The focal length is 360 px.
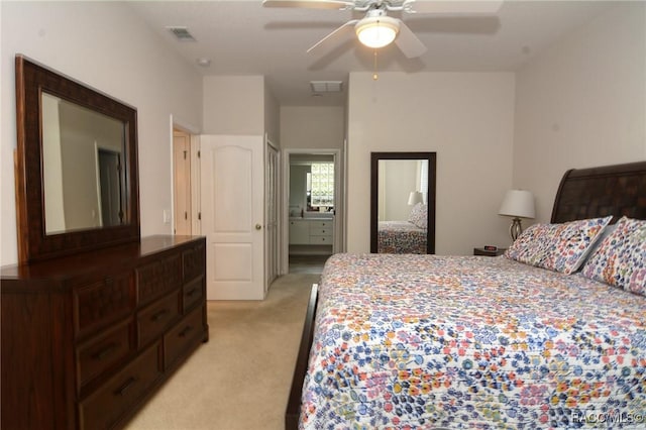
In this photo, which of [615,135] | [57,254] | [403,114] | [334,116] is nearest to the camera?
[57,254]

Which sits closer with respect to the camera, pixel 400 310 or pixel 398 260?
pixel 400 310

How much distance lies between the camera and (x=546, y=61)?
3.61 m

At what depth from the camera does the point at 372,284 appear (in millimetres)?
2062

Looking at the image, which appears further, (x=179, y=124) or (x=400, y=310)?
(x=179, y=124)

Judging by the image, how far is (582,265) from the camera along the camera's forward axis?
2352 millimetres

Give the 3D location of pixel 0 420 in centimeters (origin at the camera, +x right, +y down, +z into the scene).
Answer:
(-137, 87, 152)

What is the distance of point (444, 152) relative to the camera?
432cm

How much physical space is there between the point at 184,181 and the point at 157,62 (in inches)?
59.5

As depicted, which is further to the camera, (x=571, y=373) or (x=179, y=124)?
(x=179, y=124)

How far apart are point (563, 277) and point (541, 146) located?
1989mm

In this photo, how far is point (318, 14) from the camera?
2.92 metres

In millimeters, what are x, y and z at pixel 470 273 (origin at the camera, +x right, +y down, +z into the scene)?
(989, 388, 2391)

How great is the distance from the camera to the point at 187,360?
9.29 feet

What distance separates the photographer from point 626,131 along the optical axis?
2.62m

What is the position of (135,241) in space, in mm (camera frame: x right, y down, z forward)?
(-1437, 205, 2742)

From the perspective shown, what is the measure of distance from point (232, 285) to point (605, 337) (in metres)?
3.83

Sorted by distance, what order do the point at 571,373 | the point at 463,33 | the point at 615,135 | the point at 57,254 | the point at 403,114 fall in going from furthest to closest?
the point at 403,114 > the point at 463,33 > the point at 615,135 > the point at 57,254 > the point at 571,373

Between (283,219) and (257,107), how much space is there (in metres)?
2.02

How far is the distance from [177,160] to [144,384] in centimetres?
289

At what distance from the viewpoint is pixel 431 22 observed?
3068mm

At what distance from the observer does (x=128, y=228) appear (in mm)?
2693

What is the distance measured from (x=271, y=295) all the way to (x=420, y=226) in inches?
84.6
